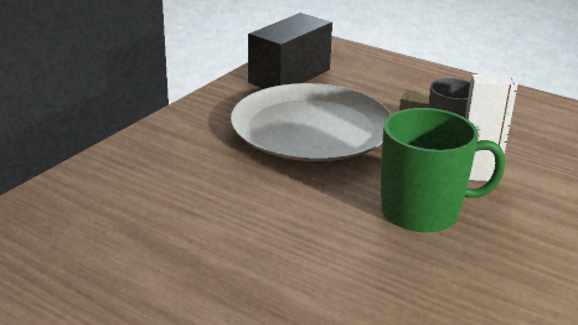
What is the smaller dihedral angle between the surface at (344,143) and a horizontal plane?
0 deg.
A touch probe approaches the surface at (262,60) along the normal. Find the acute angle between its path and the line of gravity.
90 deg.
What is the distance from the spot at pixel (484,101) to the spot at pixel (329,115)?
22.9 cm.
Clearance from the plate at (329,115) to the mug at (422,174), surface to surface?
6.2 cm.
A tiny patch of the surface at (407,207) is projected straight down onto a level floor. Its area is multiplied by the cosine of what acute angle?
85 deg.
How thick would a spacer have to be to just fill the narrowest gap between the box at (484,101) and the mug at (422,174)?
3.6 cm.
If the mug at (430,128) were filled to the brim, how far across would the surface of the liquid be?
8.5 cm.
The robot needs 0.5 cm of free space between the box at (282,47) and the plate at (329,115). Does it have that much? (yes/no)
Yes.
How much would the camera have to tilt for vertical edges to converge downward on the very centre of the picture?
60 deg.
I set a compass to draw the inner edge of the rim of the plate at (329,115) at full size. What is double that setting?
19.7 cm.
